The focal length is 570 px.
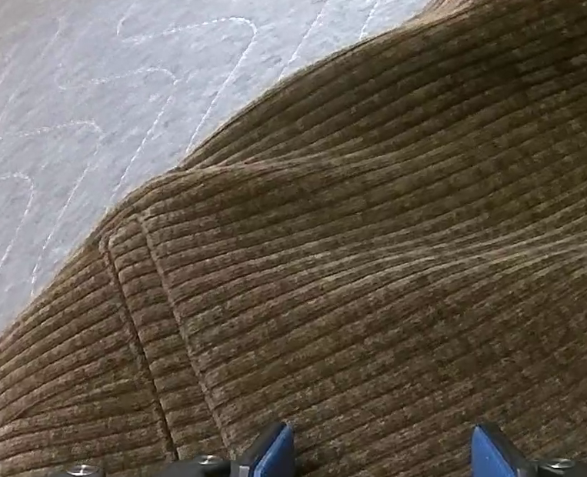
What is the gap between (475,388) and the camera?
13.9 centimetres

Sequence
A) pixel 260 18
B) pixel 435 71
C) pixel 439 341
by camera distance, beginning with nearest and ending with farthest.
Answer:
pixel 439 341 → pixel 435 71 → pixel 260 18

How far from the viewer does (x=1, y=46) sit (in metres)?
0.410

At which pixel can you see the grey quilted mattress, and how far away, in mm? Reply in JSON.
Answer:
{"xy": [111, 38], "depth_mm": 353}

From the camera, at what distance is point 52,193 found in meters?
0.301

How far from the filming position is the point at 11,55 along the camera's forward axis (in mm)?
394

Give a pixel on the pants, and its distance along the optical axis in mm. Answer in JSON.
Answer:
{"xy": [557, 184], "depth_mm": 158}

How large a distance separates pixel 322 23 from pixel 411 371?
21.4cm

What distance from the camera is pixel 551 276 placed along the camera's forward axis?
14.3cm

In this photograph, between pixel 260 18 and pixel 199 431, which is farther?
pixel 260 18

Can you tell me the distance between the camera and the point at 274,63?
29.0cm

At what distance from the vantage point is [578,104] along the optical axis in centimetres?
16.3

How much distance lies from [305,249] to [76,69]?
264 millimetres

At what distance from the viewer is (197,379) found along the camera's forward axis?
0.155 m

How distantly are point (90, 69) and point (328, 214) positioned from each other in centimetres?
25.0

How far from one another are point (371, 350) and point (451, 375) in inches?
0.87

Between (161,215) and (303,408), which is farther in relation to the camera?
(161,215)

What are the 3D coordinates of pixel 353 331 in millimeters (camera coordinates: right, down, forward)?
(16, 25, 149)

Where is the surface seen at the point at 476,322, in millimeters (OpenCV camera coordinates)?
(48, 22, 143)
